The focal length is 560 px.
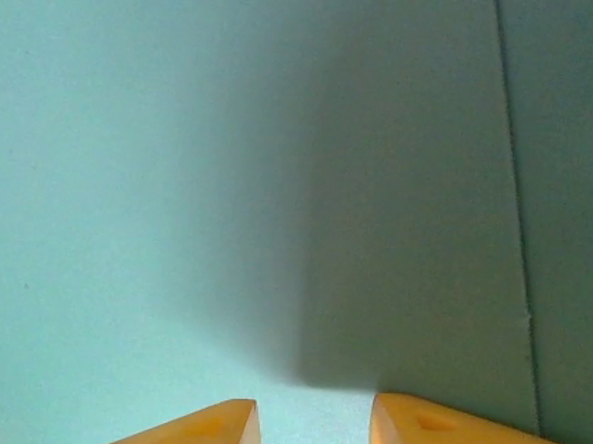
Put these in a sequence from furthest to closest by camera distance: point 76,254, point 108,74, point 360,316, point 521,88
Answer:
point 76,254 → point 108,74 → point 360,316 → point 521,88

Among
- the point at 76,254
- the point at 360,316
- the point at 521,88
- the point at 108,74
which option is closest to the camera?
the point at 521,88

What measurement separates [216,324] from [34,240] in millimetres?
70

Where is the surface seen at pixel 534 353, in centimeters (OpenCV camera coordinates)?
(3.3, 1.8, 7.6)

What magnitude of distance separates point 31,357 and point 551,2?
0.177m

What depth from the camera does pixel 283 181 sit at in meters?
0.093

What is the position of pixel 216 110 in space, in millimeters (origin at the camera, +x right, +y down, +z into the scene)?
(-14, -19, 98)

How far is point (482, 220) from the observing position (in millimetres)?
75

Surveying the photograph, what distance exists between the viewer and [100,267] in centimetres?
13.7

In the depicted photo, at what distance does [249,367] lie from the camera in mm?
114

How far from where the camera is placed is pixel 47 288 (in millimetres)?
158

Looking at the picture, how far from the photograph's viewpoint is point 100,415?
0.533 feet

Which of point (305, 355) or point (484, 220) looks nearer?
point (484, 220)

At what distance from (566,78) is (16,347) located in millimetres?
181

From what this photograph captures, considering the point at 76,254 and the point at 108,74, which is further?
the point at 76,254

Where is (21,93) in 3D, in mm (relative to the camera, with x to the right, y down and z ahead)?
(-67, -31, 136)

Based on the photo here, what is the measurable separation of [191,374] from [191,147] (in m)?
0.053

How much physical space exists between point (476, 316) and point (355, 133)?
32 mm

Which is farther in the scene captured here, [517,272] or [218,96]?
[218,96]

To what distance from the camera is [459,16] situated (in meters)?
0.069

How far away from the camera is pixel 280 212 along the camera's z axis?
96 mm

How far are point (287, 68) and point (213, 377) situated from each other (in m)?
0.070

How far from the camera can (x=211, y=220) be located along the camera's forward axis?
10.8 centimetres
